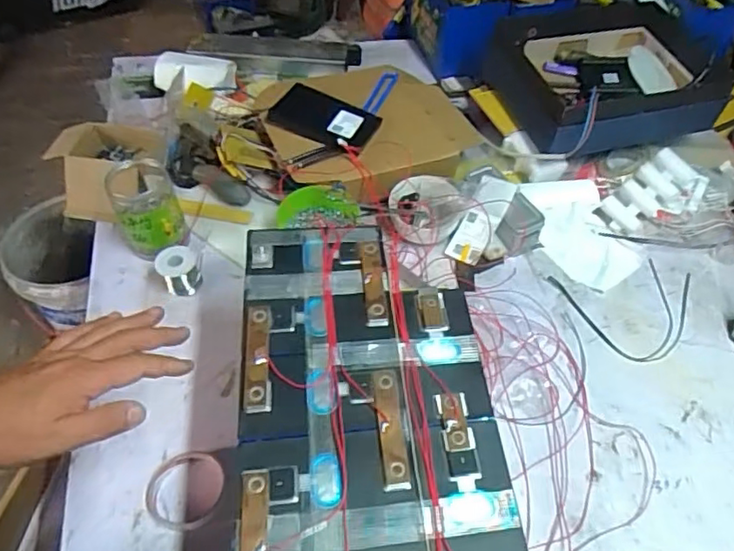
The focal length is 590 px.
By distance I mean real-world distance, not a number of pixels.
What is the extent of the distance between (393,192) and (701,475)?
0.56 m

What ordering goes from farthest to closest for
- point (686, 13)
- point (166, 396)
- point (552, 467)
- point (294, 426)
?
point (686, 13)
point (166, 396)
point (552, 467)
point (294, 426)

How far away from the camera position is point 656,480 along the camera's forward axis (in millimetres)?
685

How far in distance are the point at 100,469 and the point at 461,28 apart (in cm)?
92.9

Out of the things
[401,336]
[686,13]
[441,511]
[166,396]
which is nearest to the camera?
[441,511]

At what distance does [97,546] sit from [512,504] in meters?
0.45

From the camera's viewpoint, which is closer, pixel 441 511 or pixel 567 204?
pixel 441 511

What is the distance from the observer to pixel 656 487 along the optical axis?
0.68 meters

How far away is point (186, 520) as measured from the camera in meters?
0.66

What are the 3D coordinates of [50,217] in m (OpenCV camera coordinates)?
(-0.762, -0.142, 1.480)

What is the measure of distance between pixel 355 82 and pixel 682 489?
79.9cm

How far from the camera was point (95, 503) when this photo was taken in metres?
0.68

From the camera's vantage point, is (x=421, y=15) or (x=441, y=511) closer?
(x=441, y=511)

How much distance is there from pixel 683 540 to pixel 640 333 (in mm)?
278

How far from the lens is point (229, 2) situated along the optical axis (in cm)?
236.0

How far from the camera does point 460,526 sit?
0.47 meters

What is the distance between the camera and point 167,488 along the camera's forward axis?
686mm

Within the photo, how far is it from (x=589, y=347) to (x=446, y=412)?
0.37m

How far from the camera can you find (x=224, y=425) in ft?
2.42

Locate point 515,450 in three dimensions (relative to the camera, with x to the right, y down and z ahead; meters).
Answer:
(0.184, 0.215, 0.709)

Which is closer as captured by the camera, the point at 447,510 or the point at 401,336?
the point at 447,510

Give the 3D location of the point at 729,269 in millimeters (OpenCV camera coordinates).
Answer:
(568, -9, 875)

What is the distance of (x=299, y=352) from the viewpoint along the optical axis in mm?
565
